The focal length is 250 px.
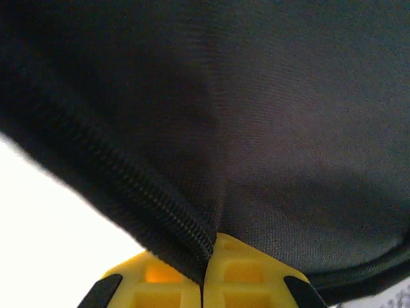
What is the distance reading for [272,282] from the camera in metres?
0.06

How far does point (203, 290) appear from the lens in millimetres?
58

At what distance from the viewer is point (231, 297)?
5.8cm

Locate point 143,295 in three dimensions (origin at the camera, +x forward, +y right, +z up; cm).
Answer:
(5.9, -1.4, -3.3)

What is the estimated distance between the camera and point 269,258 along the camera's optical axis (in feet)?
0.24

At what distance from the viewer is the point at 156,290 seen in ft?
0.19

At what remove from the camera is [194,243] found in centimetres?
7.5

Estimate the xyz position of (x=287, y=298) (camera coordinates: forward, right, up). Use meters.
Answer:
(0.055, 0.019, -0.031)

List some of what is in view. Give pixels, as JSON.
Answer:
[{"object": "zipper", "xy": [151, 202]}]

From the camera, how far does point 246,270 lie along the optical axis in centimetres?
7.2

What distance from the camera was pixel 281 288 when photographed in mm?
58
